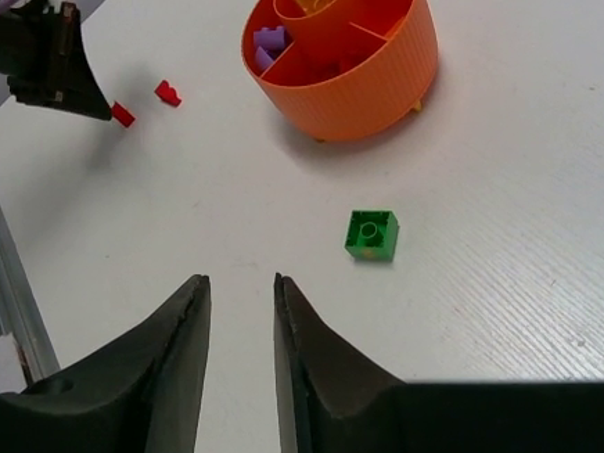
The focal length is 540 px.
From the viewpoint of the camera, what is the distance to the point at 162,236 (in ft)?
1.728

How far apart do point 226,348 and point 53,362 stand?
202mm

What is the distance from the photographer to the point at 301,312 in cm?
11.4

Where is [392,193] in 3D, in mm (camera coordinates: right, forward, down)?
(72, 440, -27)

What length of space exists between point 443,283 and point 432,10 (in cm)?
26.7

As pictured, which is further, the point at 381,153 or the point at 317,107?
the point at 381,153

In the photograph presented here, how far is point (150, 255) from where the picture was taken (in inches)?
20.58

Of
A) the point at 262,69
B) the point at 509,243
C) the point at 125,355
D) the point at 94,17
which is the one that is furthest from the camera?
the point at 94,17

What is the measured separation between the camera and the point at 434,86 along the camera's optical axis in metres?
0.468

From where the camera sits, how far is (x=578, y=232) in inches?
14.48

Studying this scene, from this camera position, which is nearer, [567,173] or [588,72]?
[567,173]

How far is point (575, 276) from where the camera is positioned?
1.170 feet

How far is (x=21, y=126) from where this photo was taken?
73.9 centimetres

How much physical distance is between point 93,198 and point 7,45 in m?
0.190

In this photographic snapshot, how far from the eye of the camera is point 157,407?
0.268 feet

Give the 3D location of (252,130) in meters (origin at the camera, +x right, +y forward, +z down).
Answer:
(-0.049, 0.537, -0.095)

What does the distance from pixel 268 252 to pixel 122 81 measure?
14.13 inches

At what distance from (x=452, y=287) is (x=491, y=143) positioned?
0.119 m

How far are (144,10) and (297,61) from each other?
401 mm

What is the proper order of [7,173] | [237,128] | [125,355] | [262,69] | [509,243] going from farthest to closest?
[7,173], [237,128], [262,69], [509,243], [125,355]

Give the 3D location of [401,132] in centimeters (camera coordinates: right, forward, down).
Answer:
(8.2, 46.3, -7.9)

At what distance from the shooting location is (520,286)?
1.208 feet

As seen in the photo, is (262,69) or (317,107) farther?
(262,69)
